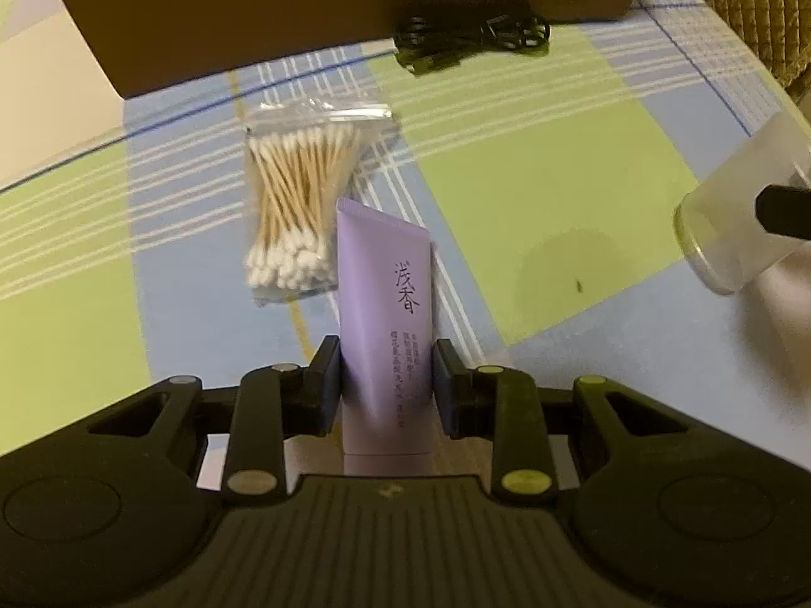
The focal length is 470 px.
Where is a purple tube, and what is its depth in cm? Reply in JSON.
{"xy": [386, 328], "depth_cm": 14.6}
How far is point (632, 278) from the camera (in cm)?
19.9
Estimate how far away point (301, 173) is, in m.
0.201
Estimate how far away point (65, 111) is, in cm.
24.2
